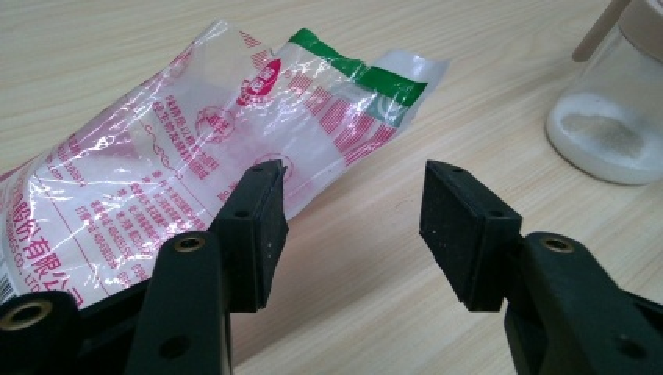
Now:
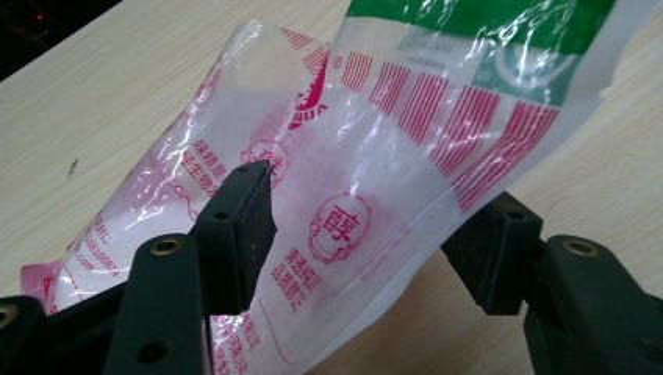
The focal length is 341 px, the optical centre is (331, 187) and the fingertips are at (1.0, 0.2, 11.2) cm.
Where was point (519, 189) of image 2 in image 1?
[382, 193]
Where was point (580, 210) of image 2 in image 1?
[413, 209]
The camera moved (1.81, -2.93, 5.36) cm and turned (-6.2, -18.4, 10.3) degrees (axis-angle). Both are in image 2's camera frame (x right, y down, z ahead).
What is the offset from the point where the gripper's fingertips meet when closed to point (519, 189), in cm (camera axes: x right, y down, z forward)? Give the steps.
Match in image 1: (382, 193)
Lens distortion: small
Without the rotation = (382, 193) rotated by (6.2, 18.4, -10.3) degrees = (501, 134)
Parallax in y = 134 - 189 = -55 px
Pixels from centre = 134 - 187 = -53 px
Depth = (focal length * move down - pixels from centre * move ahead) / parallax = (341 * (-2.93) - (-53) * 5.36) / (-55) = (-999.13 - (-284.08)) / (-55) = -715.05 / (-55) = 13.0 cm
Right of the camera = (x - centre x) * depth / focal length = (519 - 331) * 13.0 / 341 = 7.2 cm
Down from the camera = (y - centre y) * depth / focal length = (189 - 187) * 13.0 / 341 = 0.1 cm
From the fingertips = (right, down, depth) - fingertips = (7.2, 0.1, 13.0) - (1.0, 0.2, 11.2) = (6.2, -0.1, 1.8) cm
Between the fingers? no
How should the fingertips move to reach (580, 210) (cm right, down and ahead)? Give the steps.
Match in image 1: (413, 209)
Lens distortion: small
Without the rotation = (413, 209) rotated by (6.2, 18.4, -10.3) degrees = (543, 144)
Parallax in y = 144 - 210 = -66 px
Pixels from centre = 144 - 187 = -43 px
Depth = (focal length * move down - pixels from centre * move ahead) / parallax = (341 * (-2.93) - (-43) * 5.36) / (-66) = (-999.13 - (-230.48)) / (-66) = -768.65 / (-66) = 11.6 cm
Right of the camera ≈ 8.6 cm
Down from the camera ≈ 0.8 cm
From the fingertips = (right, down, depth) - fingertips = (8.6, 0.8, 11.6) - (1.0, 0.2, 11.2) = (7.6, 0.6, 0.4) cm
Between the fingers? no
